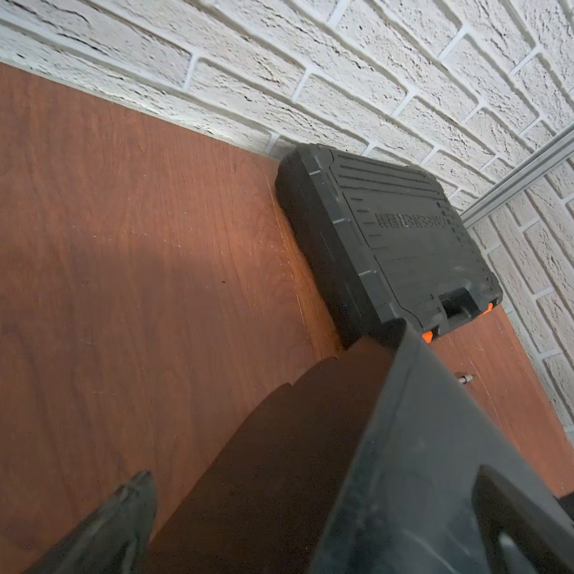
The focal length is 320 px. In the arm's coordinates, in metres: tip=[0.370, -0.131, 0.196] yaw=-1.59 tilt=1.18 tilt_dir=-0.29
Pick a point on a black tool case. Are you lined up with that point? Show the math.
Black tool case: pixel (390, 249)
Spot straight below the gripper: (165, 518)
Error right in the picture ≈ 0.176 m
Error up in the picture ≈ 0.262 m
Picture right, in the arm's axes = (cos(yaw), sin(yaw)) = (cos(-1.59), sin(-1.59)) = (-0.019, -1.000)
Picture up, in the arm's axes = (-sin(yaw), cos(yaw)) = (1.000, -0.019)
Move = error right × picture right + error up × picture up = 0.176 × (-0.019, -1.000) + 0.262 × (1.000, -0.019) = (0.259, -0.181) m
New position = tip + move = (0.370, -0.131) + (0.259, -0.181) = (0.629, -0.312) m
Length of the move = √(0.259² + (-0.181)²) = 0.316 m
Lined up (within 0.02 m)? 0.316 ≥ 0.02, so no
